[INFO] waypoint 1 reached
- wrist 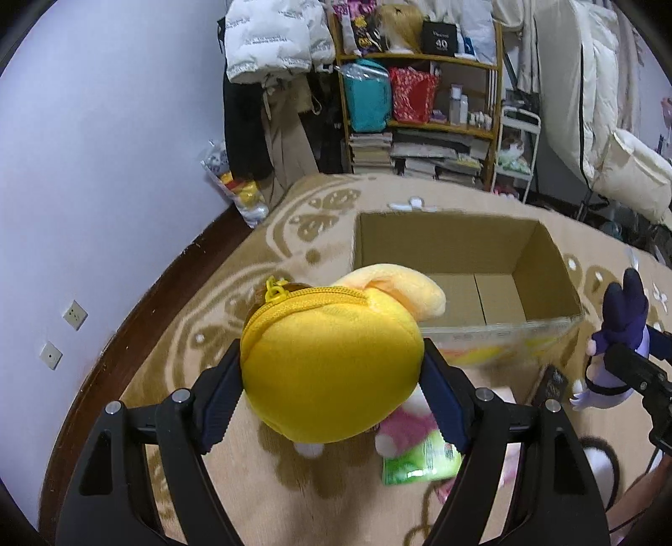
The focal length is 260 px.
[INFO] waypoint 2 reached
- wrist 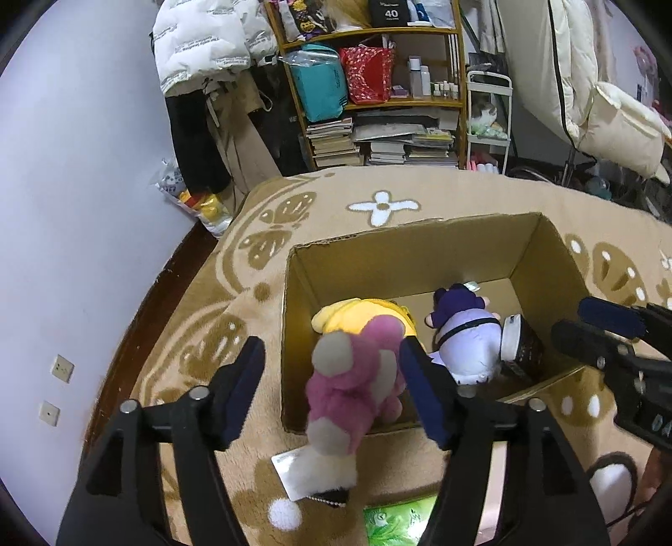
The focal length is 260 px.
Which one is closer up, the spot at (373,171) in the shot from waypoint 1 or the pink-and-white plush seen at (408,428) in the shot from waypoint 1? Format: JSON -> {"estimate": "pink-and-white plush seen at (408,428) in the shot from waypoint 1"}
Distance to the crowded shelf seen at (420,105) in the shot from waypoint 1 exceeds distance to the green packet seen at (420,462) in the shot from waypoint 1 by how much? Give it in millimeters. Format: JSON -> {"estimate_mm": 691}
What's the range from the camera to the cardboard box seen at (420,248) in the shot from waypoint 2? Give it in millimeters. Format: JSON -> {"estimate_mm": 216}
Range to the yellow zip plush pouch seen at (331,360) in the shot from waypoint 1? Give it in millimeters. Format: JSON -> {"estimate_mm": 90}
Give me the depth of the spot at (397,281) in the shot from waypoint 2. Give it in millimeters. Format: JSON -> {"estimate_mm": 254}
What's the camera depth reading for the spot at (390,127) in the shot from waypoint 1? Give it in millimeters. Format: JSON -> {"estimate_mm": 1012}
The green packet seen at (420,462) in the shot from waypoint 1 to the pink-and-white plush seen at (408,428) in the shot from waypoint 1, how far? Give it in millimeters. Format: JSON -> {"estimate_mm": 58}
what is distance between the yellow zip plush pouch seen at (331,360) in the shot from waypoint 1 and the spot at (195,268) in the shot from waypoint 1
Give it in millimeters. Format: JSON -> {"estimate_mm": 1240}
